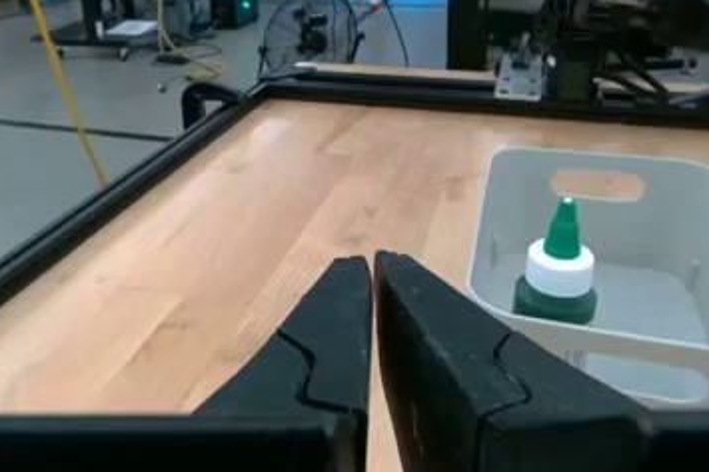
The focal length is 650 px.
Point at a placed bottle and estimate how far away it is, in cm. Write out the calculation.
Location: (556, 297)
Endpoints: (552, 318), (571, 198)
Span in pixels = sqrt((571 - 552)^2 + (318 - 198)^2) = 121 px
Physical span: about 5.3 cm
Depth = focal length * physical span / span in pixels = 650 * 5.3 / 121 = 28.5 cm
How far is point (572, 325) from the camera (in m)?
0.280
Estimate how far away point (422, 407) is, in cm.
7.9
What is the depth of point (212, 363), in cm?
37.3
